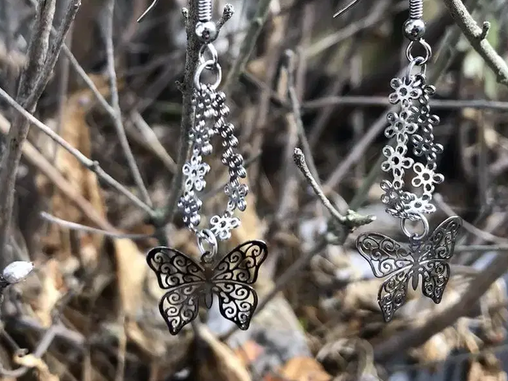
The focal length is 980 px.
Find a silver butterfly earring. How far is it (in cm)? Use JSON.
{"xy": [221, 225], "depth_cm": 14.4}
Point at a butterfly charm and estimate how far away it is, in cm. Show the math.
Location: (208, 283)
Edge pixels: (162, 288), (256, 278)
Apparent span = √((256 - 162)² + (288 - 278)²) = 95 px
Actual span ≈ 1.4 cm
Distance from the camera = focal length · actual span / apparent span = 980 · 1.4 / 95 = 14.4 cm
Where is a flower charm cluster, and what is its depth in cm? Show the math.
Location: (199, 168)
Edge pixels: (210, 85), (213, 238)
Apparent span = √((213 - 210)² + (238 - 85)²) = 153 px
Actual span ≈ 2.2 cm
Distance from the camera = focal length · actual span / apparent span = 980 · 2.2 / 153 = 14.1 cm
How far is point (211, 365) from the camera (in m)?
0.194
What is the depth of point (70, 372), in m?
0.200
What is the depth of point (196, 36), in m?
0.133
